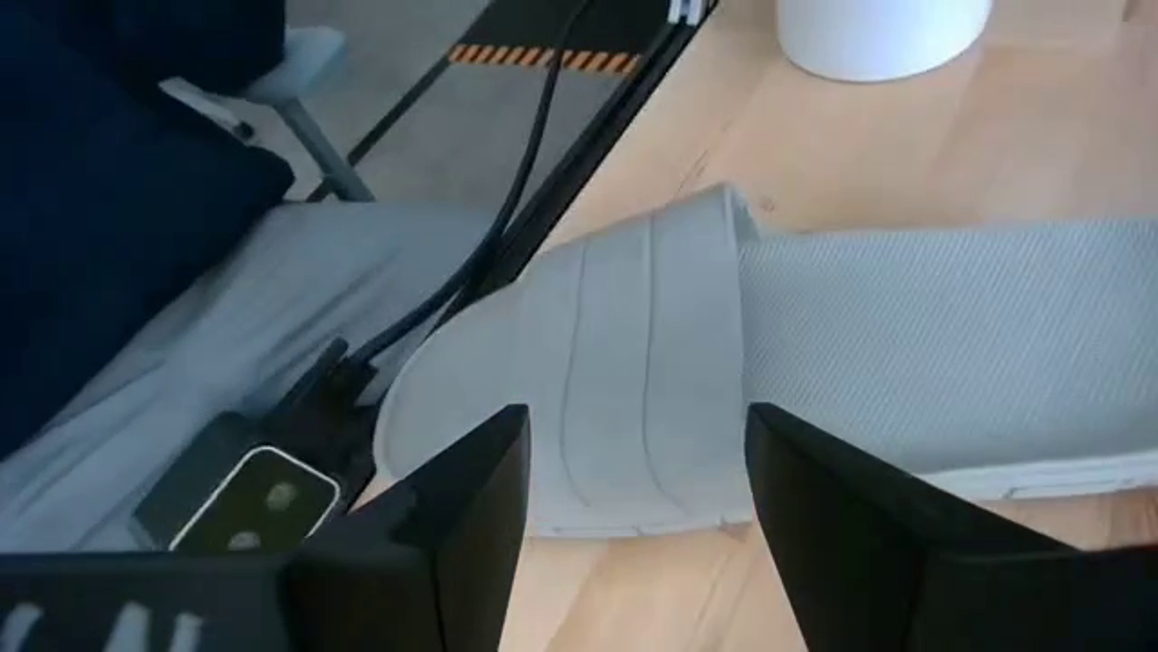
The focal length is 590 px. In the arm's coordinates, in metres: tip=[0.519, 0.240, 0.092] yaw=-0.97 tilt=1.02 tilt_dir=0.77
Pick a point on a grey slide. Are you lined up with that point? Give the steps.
Grey slide: at (726, 370)
Where the gripper would land, going straight down: (685, 510)
Gap right in the image ~ 0.016 m
Gap up in the image ~ 0.024 m
Image right, in the arm's axes = (cos(yaw), sin(yaw)) = (cos(-0.97), sin(-0.97)) = (0.565, -0.825)
Image up, in the arm's axes = (-sin(yaw), cos(yaw)) = (0.825, 0.565)
Move = gap right * image right + gap up * image up = 0.016 * (0.565, -0.825) + 0.024 * (0.825, 0.565) = (0.029, 0.000) m
Target = tip + move = (0.519, 0.240) + (0.029, 0.000) = (0.548, 0.240) m
Distance to move = sqrt(0.029**2 + 0.000**2) = 0.029 m
Lined up (within 0.02 m)? 0.029 >= 0.02, so no
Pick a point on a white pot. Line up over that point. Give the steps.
White pot: at (883, 33)
Where the gripper would land, going straight down: (685, 510)
Gap right in the image ~ 0.104 m
Gap up in the image ~ 0.203 m
Image right, in the arm's axes = (cos(yaw), sin(yaw)) = (cos(-0.97), sin(-0.97)) = (0.565, -0.825)
Image up, in the arm's axes = (-sin(yaw), cos(yaw)) = (0.825, 0.565)
Move = gap right * image right + gap up * image up = 0.104 * (0.565, -0.825) + 0.203 * (0.825, 0.565) = (0.226, 0.029) m
Target = tip + move = (0.519, 0.240) + (0.226, 0.029) = (0.745, 0.269) m
Distance to move = sqrt(0.226**2 + 0.029**2) = 0.228 m
Already lined up (within 0.02 m)? 0.228 >= 0.02, so no
